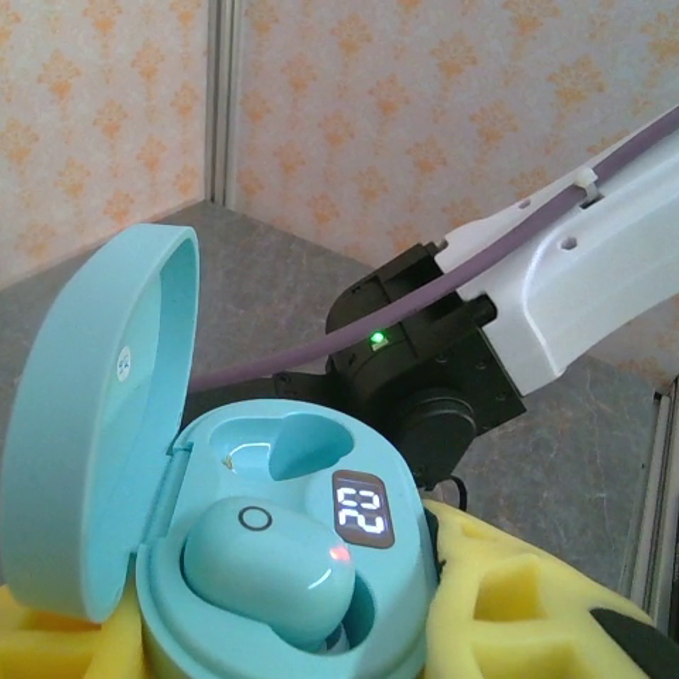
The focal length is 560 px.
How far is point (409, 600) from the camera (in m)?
0.071
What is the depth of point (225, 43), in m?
0.800
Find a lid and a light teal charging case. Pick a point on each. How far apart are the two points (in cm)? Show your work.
Lid: at (99, 403), depth ≈ 5.7 cm
Light teal charging case: at (67, 522), depth ≈ 5.6 cm
Difference in the image plane ≈ 1.2 cm
Depth difference = 5.7 - 5.6 = 0.1 cm
Total distance = sqrt(difference in the image plane^2 + depth difference^2) = sqrt(1.2^2 + 0.1^2) = 1.2 cm
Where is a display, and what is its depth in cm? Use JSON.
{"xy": [362, 522], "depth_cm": 8.1}
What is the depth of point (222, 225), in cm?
86.6
